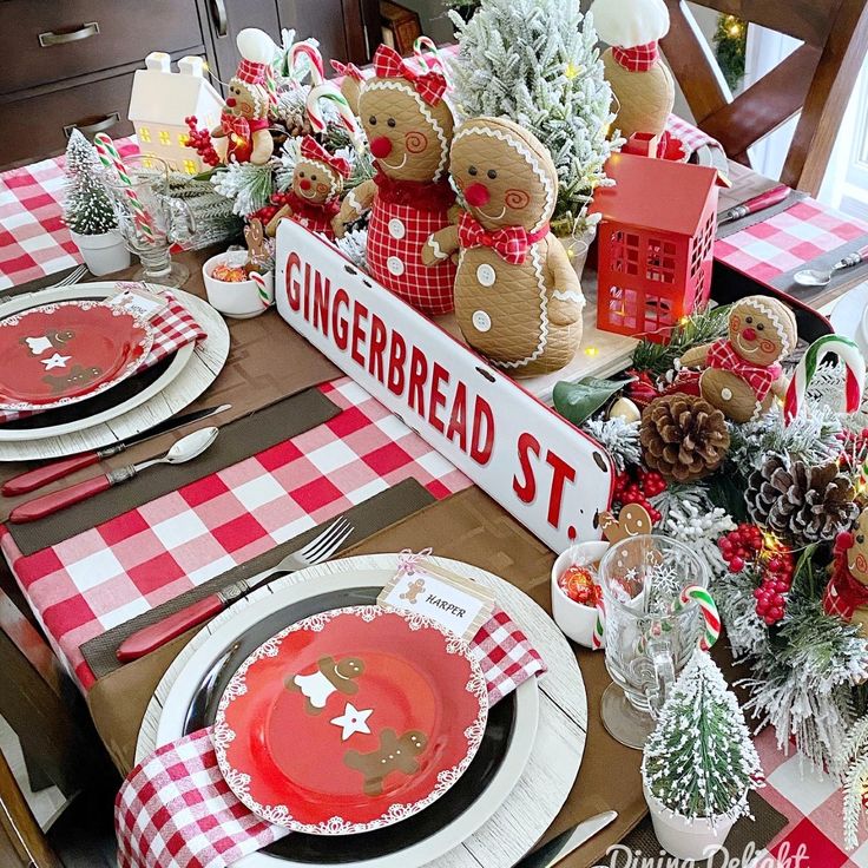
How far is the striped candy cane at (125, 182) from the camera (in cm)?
125.1
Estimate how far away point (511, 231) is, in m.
0.897
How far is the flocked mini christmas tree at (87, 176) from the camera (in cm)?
130.9
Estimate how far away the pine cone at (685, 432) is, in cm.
81.8
